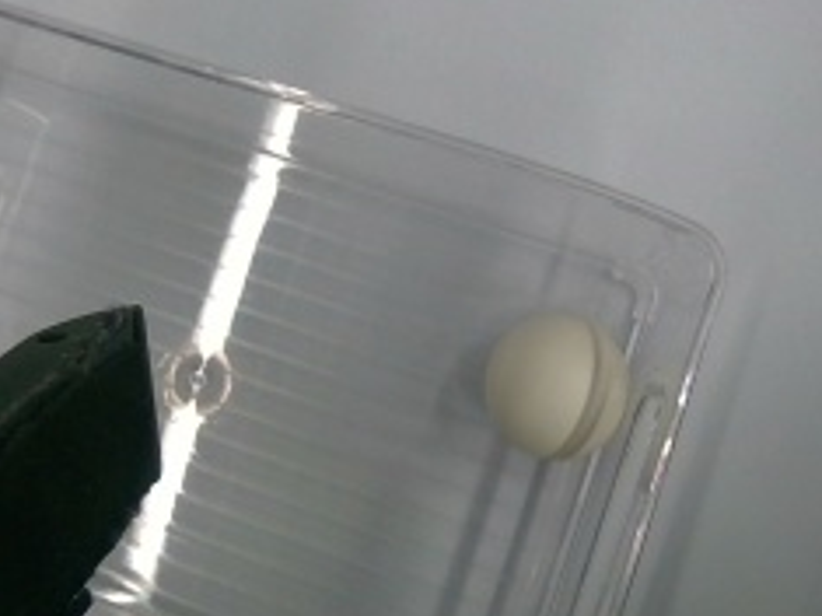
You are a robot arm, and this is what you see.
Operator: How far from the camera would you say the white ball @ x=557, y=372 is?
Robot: The picture puts the white ball @ x=557, y=372 at a depth of 198 mm.
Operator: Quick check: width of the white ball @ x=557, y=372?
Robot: The white ball @ x=557, y=372 has a width of 37 mm.
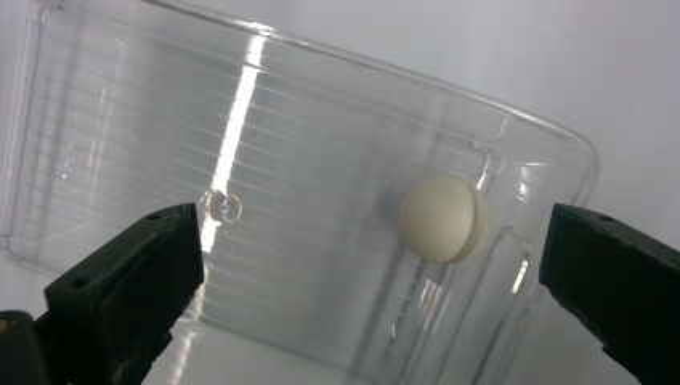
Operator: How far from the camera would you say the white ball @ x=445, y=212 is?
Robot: The picture puts the white ball @ x=445, y=212 at a depth of 145 mm.
